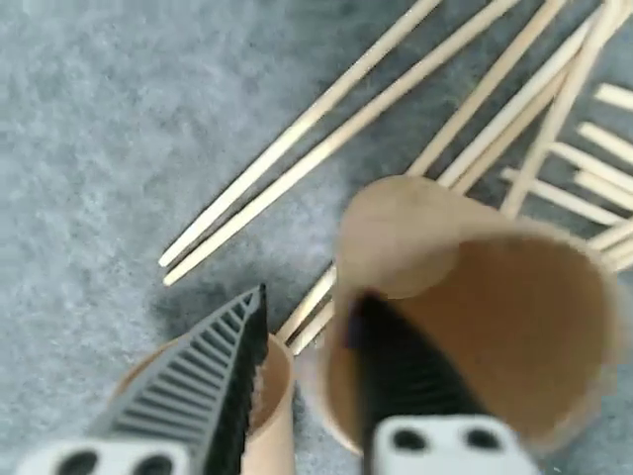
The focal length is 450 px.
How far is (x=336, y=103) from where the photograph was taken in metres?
0.181

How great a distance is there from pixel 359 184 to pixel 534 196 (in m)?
0.074

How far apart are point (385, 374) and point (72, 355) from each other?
0.607 feet

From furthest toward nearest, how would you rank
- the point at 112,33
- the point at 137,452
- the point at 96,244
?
1. the point at 96,244
2. the point at 112,33
3. the point at 137,452

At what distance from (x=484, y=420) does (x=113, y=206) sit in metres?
0.175

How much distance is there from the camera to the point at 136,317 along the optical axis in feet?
0.701

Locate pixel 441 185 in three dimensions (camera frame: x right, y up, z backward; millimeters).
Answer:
(52, 22, -183)

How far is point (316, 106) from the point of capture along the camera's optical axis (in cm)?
18.2

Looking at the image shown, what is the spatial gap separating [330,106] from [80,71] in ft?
0.337

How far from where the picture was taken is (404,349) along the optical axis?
107 mm

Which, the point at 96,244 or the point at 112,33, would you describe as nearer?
the point at 112,33

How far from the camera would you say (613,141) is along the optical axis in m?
0.181

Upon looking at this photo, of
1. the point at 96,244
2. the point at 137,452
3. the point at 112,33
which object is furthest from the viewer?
the point at 96,244

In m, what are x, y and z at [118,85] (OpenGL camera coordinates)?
(-0.081, 0.063, -0.183)

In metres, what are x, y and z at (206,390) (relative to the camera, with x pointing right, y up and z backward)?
(-0.022, -0.031, -0.092)

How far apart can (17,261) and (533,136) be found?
234mm

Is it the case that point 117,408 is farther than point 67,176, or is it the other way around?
point 67,176

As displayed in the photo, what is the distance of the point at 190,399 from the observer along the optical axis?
89 millimetres

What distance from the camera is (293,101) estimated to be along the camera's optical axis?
0.597 ft

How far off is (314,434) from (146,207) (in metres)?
0.139

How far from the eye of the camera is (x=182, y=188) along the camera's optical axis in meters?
0.195

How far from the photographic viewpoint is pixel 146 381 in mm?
92

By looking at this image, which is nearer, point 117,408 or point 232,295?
point 117,408
